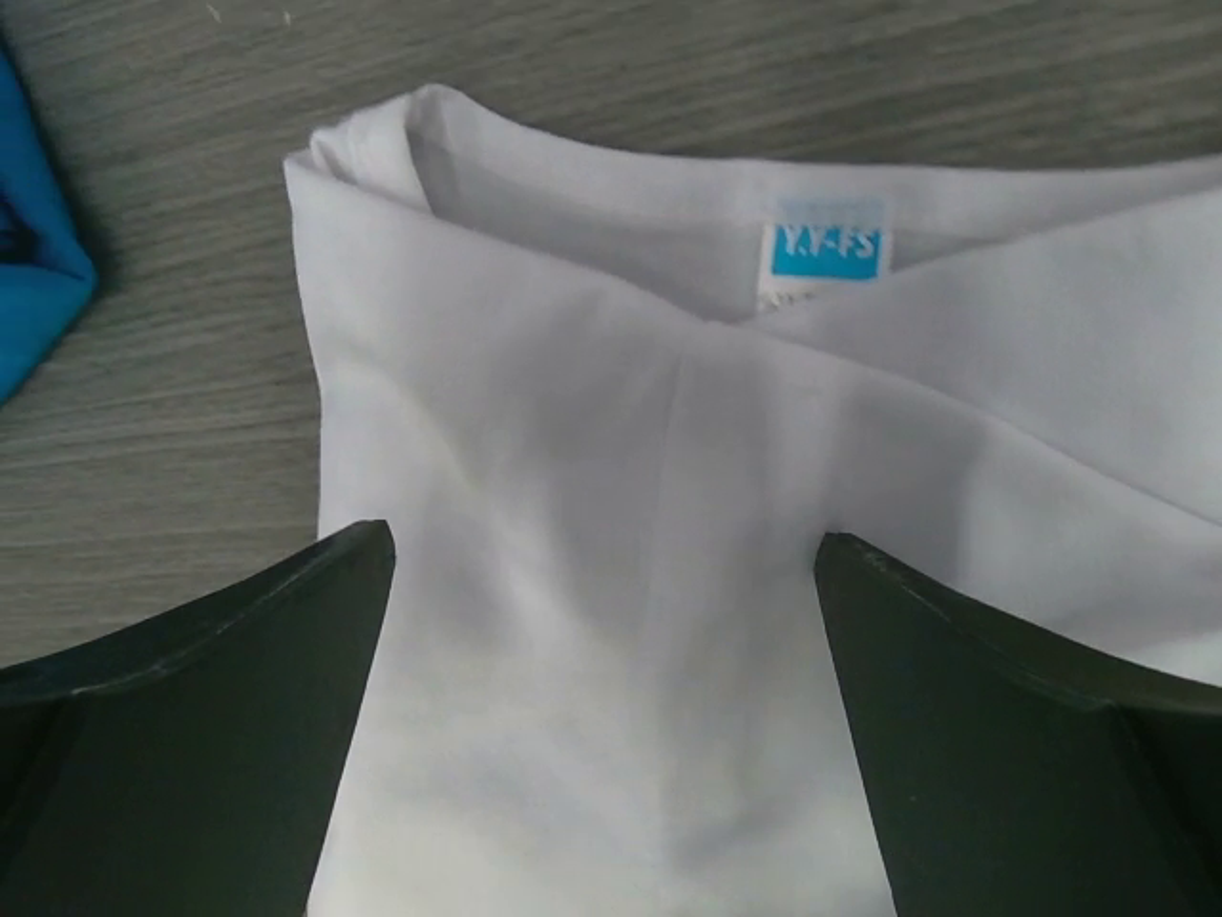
The way the white t-shirt @ (608, 449) must go, vertically in the frame, to land at the cloth @ (48, 277) is up.
Carrying the cloth @ (48, 277) to the small blue label means a horizontal move to the right in the frame.
To place the small blue label at the white t-shirt @ (608, 449), the robot would have to move it horizontally to the left in the image.
Vertical direction in the photo, the white t-shirt @ (608, 449) to the small blue label: up.
